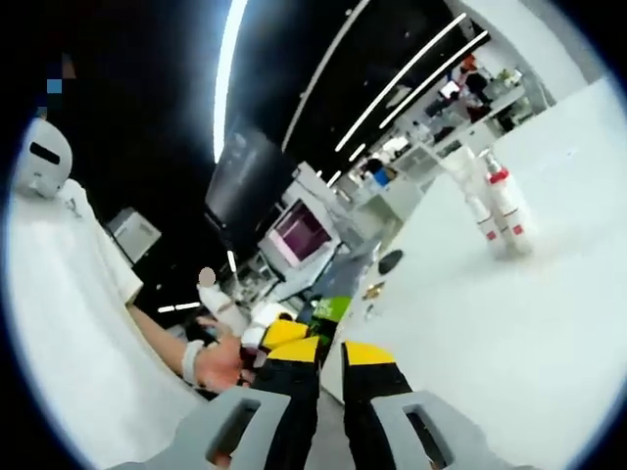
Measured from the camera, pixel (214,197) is 0.9 meters away.
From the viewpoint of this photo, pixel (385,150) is 4.6 meters away.
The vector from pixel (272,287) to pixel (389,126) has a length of 4.9 meters.
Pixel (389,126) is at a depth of 4.5 meters.
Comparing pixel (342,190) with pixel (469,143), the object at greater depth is pixel (342,190).
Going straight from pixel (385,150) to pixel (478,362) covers 5.2 meters.
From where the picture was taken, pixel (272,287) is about 1.5 meters away.
